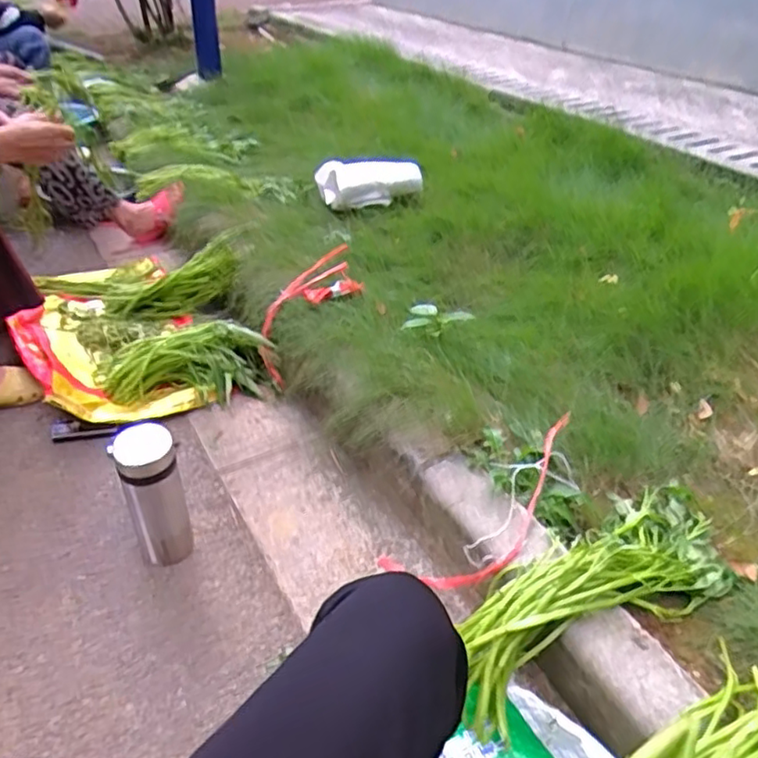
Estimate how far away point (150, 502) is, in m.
0.947
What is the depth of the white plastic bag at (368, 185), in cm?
188.5
